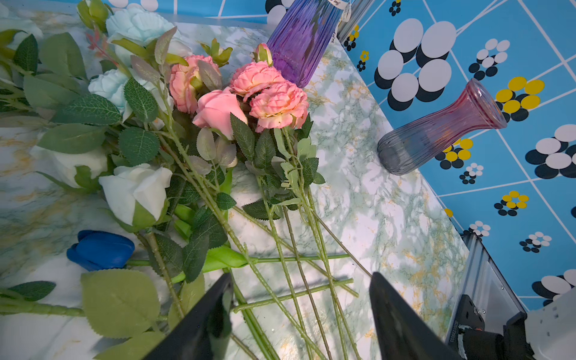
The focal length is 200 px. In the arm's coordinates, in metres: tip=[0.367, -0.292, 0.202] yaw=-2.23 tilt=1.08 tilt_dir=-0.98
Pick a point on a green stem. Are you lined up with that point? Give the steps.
Green stem: pixel (241, 308)
Where the gripper would land if lowered straight down: (216, 289)
Error right in the image ≈ 0.028 m
Error up in the image ≈ -0.019 m
Image right, in the arm's axes = (cos(yaw), sin(yaw)) = (cos(-2.23), sin(-2.23)) = (-0.612, -0.790)
Image up, in the arm's axes = (-sin(yaw), cos(yaw)) = (0.790, -0.612)
Move = error right · image right + error up · image up = 0.028 · (-0.612, -0.790) + (-0.019) · (0.790, -0.612) = (-0.032, -0.010) m
New position = tip + move = (0.367, -0.292) + (-0.032, -0.010) = (0.335, -0.302) m
Length of the move = √((-0.032)² + (-0.010)²) = 0.034 m
Lined up (within 0.02 m)? 0.034 ≥ 0.02, so no
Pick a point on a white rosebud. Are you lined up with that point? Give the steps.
White rosebud: pixel (135, 184)
Where the gripper would land if lowered straight down: (216, 289)
Error right in the image ≈ -0.099 m
Error up in the image ≈ 0.077 m
Image right, in the arm's axes = (cos(yaw), sin(yaw)) = (cos(-2.23), sin(-2.23)) = (-0.612, -0.790)
Image up, in the arm's axes = (-sin(yaw), cos(yaw)) = (0.790, -0.612)
Move = error right · image right + error up · image up = -0.099 · (-0.612, -0.790) + 0.077 · (0.790, -0.612) = (0.121, 0.031) m
New position = tip + move = (0.367, -0.292) + (0.121, 0.031) = (0.488, -0.261) m
Length of the move = √(0.121² + 0.031²) = 0.125 m
Lined up (within 0.02 m)? 0.125 ≥ 0.02, so no
